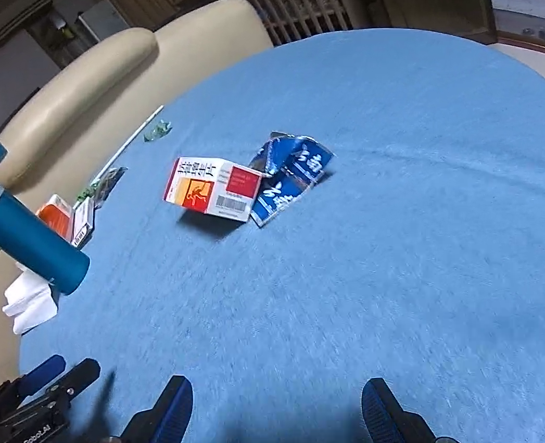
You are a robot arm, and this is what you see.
Point x=455, y=128 appears at a camera distance of 0.261 m.
When point x=329, y=148 and point x=111, y=187 are compared by distance to the camera, the closer is point x=329, y=148.
Point x=111, y=187 and point x=391, y=201 are 0.469 m apart.
The depth at point x=147, y=70 is 0.701 m.
